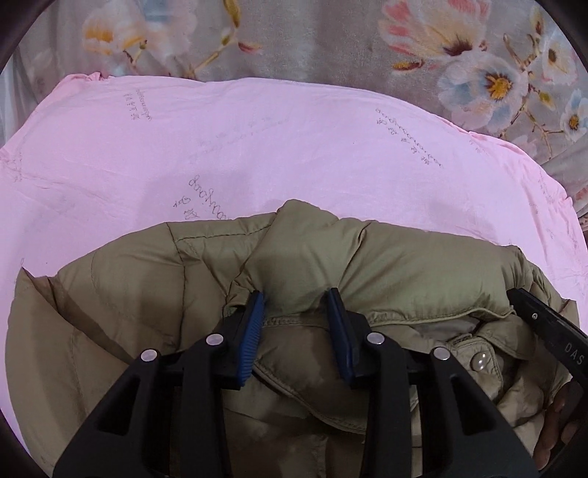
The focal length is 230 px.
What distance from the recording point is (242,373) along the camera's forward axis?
2.57 inches

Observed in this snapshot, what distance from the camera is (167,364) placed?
0.209 ft

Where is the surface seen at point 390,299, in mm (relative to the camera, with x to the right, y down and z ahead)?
(50, 31, 106)

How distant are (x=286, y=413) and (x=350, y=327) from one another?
0.168ft

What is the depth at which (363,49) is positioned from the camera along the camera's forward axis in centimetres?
23.9

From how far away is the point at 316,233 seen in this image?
120 mm

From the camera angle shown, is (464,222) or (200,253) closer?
(200,253)

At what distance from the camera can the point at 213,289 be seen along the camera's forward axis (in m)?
0.108

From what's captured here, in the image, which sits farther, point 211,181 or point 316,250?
point 211,181

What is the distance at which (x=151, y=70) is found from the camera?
10.31 inches

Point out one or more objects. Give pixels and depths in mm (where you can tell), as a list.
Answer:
- clear snap button (480, 359)
- floral blanket (331, 48): 246 mm
- jacket (404, 265): 112 mm
- pink sheet (257, 147): 200 mm

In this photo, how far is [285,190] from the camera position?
6.96 inches

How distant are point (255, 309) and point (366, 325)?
0.160 feet

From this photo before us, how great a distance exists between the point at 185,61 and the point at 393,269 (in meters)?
0.418

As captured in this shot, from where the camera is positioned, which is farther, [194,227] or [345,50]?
[345,50]

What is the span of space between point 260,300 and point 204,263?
0.039 m

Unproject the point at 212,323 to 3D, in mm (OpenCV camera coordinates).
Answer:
(-38, 40, 97)

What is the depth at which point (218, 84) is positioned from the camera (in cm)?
27.2
